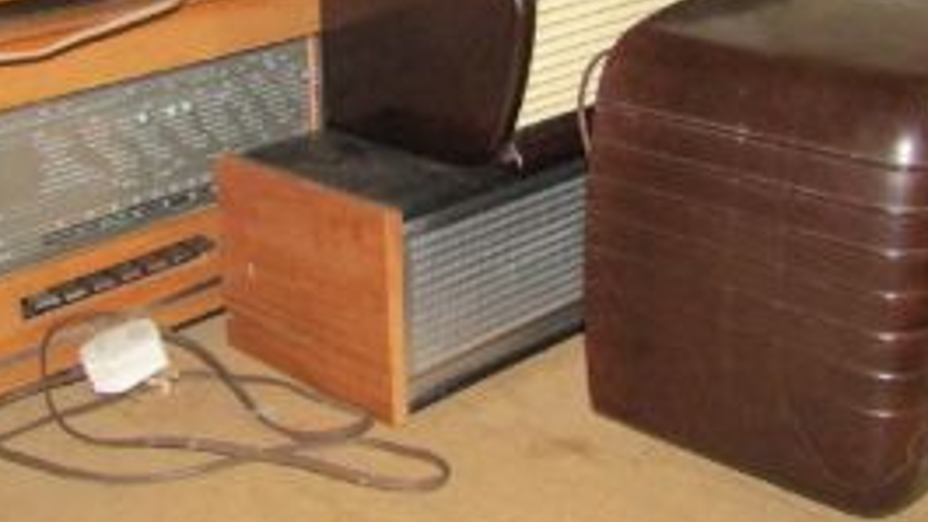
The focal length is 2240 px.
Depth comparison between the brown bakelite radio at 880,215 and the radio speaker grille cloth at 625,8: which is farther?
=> The radio speaker grille cloth
